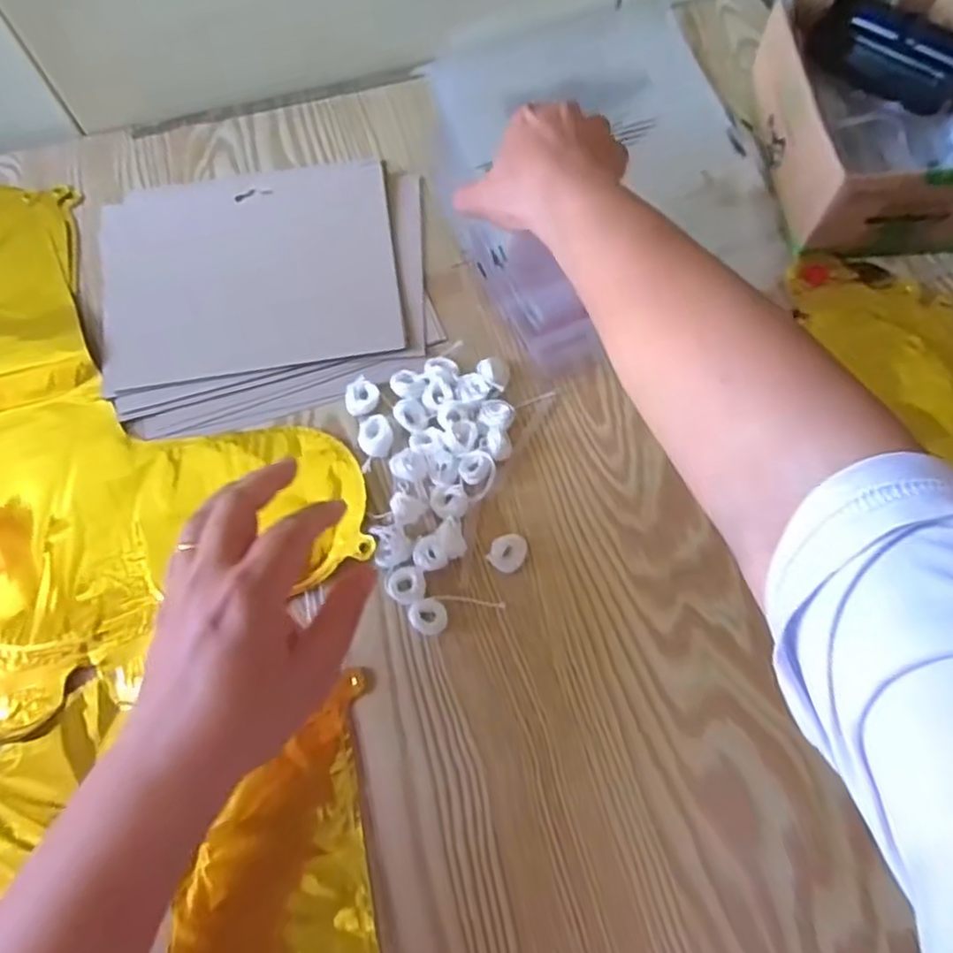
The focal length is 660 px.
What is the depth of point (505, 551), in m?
0.374
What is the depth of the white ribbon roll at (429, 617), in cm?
37.0
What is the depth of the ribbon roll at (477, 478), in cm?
39.6
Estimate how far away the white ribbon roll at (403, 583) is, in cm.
37.3
